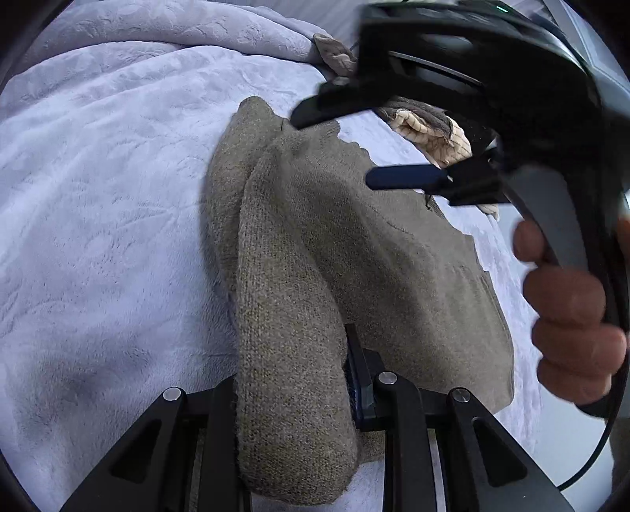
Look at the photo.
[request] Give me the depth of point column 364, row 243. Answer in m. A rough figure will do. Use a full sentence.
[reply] In camera coordinates, point column 364, row 243 has a depth of 0.17 metres.
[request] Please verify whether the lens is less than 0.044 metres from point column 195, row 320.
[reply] no
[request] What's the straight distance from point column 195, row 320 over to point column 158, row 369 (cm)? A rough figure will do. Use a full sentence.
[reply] distance from point column 195, row 320 to point column 158, row 369 is roughly 3 centimetres
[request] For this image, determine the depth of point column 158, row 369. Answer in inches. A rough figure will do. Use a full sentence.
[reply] Measured from the camera, point column 158, row 369 is 3 inches away.
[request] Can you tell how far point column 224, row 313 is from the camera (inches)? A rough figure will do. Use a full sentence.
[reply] From where the picture was taken, point column 224, row 313 is about 4 inches away.
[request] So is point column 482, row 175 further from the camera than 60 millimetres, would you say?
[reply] yes
